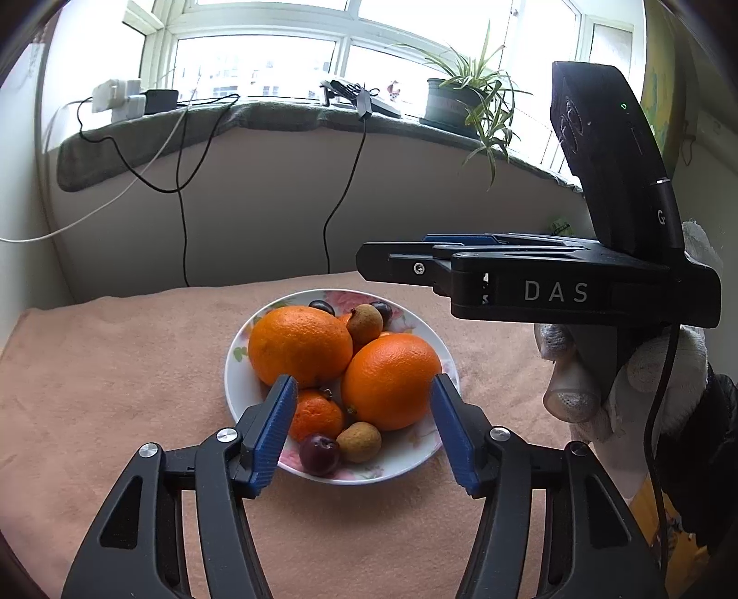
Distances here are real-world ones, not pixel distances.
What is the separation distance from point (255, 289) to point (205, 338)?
0.283 ft

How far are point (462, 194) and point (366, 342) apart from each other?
0.44 m

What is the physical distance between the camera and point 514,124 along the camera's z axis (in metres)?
1.27

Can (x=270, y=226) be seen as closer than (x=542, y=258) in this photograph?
No

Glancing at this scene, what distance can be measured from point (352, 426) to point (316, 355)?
0.05m

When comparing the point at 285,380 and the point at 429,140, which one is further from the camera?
the point at 429,140

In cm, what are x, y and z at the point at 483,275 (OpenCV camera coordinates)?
(3.4, -0.9, 7.5)

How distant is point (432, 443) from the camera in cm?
16.8

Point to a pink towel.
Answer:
[116, 392]

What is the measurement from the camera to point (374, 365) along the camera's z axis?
0.566 ft

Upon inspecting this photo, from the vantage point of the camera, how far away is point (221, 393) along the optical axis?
0.20 meters

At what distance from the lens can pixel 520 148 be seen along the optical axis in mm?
1417

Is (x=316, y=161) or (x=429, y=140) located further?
(x=429, y=140)

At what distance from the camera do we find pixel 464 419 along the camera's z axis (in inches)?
3.41

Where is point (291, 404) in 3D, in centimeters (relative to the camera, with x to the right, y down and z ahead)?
(-2.9, 3.9, 10.8)

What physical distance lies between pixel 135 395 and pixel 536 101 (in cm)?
211.0

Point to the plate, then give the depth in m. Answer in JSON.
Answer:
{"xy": [240, 396], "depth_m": 0.173}

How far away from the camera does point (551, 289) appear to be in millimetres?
67

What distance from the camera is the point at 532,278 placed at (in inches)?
2.71
